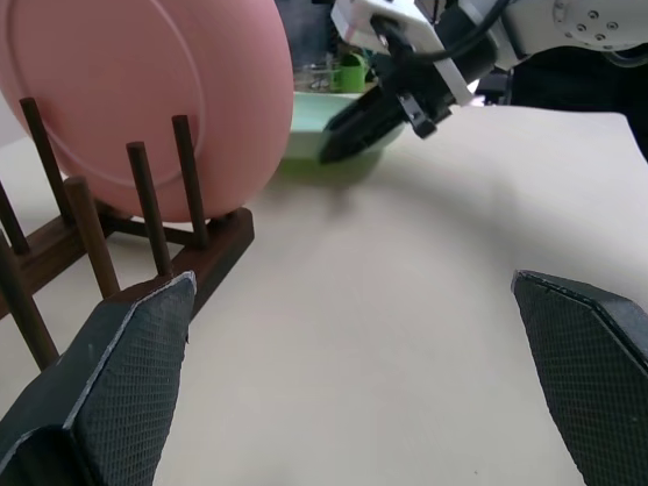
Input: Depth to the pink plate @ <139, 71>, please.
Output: Depth: 22.4 cm.
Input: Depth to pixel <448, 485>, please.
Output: Depth: 16.7 cm.
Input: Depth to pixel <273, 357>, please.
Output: Depth: 21.9 cm.
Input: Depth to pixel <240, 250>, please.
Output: Depth: 28.7 cm.
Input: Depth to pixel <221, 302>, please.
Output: Depth: 25.3 cm.
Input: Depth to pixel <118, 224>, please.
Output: Depth: 30.3 cm.
